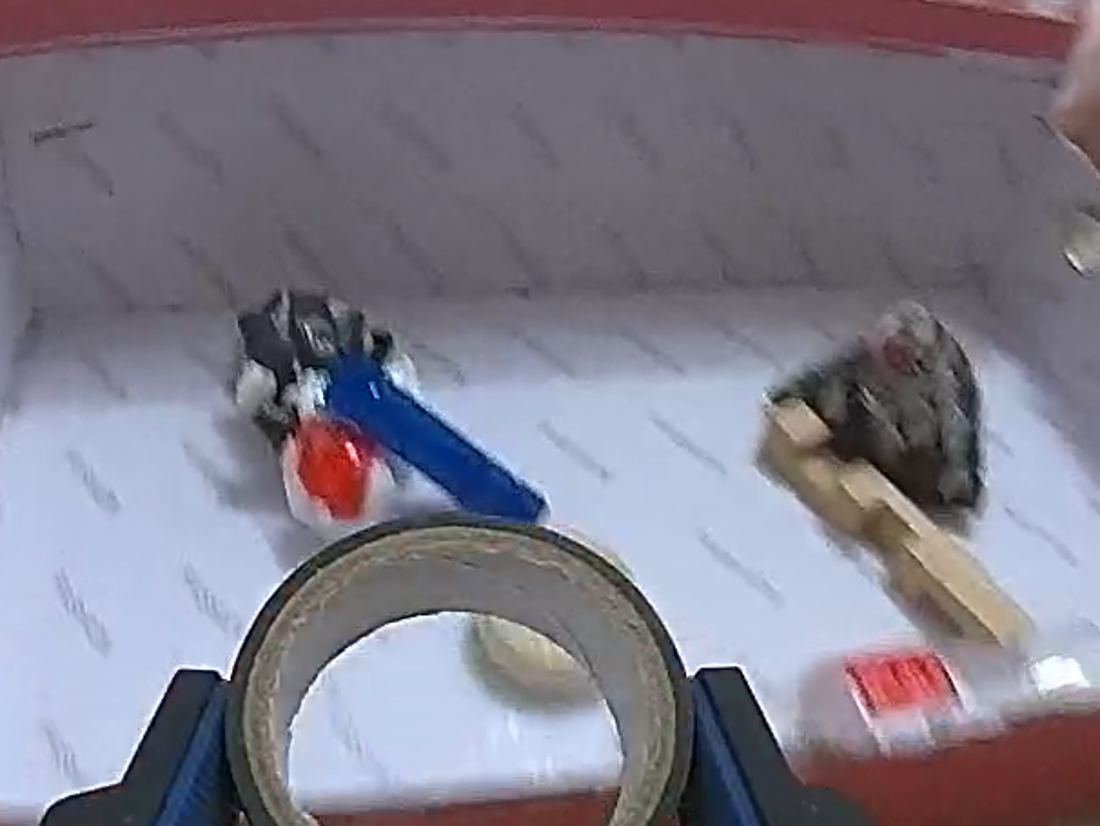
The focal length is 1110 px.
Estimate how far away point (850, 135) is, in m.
0.266
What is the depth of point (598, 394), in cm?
26.4
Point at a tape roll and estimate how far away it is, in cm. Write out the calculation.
Location: (383, 578)
Edges: (227, 730), (690, 730)
Apparent span = 690 − 227 = 463 px
True span ≈ 4.7 cm
Distance = focal length × true span / apparent span = 1110 × 4.7 / 463 = 11.3 cm
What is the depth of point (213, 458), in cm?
24.2
